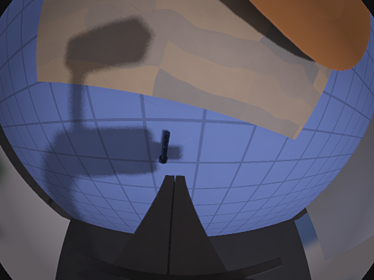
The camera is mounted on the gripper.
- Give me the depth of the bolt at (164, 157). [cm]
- 14.4 cm
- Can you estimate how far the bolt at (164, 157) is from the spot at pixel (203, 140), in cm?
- 4.5 cm
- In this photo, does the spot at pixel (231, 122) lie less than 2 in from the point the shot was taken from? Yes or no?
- No
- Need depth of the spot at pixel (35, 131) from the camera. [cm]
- 12.3 cm
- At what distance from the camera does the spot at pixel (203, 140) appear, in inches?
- 5.6 in
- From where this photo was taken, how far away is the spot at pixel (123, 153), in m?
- 0.150 m
